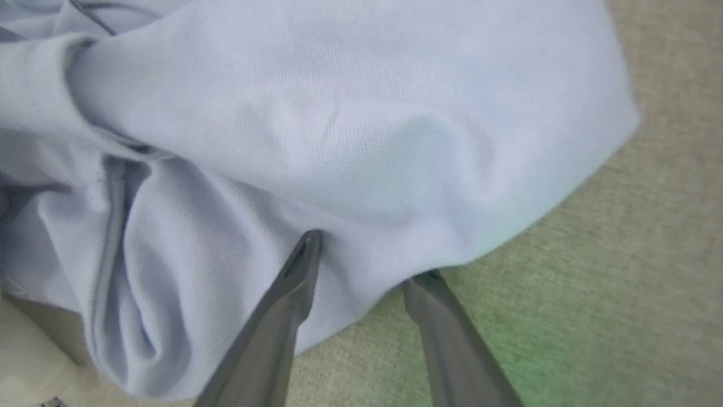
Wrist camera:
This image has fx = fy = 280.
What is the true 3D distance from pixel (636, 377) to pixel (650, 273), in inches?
That's roughly 1.1 inches.

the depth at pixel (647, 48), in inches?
That's 3.0 inches.

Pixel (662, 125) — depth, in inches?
Its depth is about 3.0 inches.

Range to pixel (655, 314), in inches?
The camera is 2.8 inches from pixel (655, 314).

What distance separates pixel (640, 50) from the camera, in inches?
Roughly 3.0 inches.

